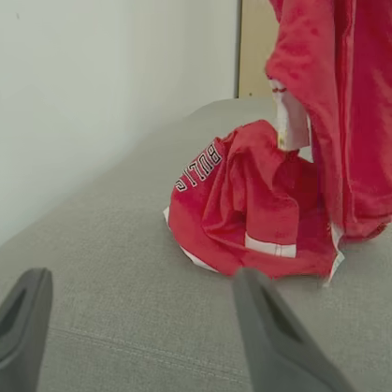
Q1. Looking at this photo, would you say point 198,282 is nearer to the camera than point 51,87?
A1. Yep

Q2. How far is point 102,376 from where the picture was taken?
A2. Roughly 15.1 in

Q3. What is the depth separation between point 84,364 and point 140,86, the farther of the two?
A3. Roughly 27.7 in

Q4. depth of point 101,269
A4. Roughly 18.1 in

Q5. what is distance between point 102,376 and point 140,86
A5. Roughly 32.5 in

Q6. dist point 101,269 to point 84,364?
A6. Roughly 4.1 in

